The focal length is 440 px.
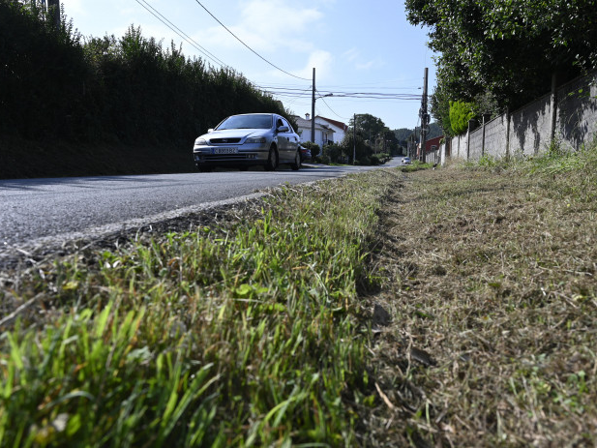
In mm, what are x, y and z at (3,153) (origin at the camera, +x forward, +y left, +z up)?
(9836, 6587, 1575)

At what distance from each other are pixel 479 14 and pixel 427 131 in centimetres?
2930

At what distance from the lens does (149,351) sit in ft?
4.18

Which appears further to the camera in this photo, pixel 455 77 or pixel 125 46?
pixel 125 46

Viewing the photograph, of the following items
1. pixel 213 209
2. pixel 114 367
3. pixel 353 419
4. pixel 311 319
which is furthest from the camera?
pixel 213 209

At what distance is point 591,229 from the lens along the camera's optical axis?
2690 mm

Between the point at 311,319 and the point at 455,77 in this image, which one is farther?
the point at 455,77

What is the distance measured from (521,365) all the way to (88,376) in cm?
144

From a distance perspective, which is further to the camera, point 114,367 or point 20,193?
point 20,193

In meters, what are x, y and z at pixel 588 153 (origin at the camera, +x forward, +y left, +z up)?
(5.07, -3.33, 0.81)

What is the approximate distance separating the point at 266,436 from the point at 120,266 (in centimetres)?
104

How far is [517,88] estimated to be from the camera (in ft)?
32.6

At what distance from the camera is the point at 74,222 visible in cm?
255

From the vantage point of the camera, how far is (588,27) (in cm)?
608

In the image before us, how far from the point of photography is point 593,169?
177 inches

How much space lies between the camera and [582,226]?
278 cm

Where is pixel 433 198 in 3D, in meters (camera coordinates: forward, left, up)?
(5.47, -1.68, 0.31)

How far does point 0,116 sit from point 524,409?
12.4m

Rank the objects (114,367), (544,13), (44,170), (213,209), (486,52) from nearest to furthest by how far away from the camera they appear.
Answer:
(114,367) < (213,209) < (544,13) < (486,52) < (44,170)

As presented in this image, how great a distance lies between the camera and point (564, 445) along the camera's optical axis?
4.10ft

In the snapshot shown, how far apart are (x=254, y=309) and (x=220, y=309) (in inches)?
6.7

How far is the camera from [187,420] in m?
1.16

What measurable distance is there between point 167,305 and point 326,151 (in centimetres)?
5146
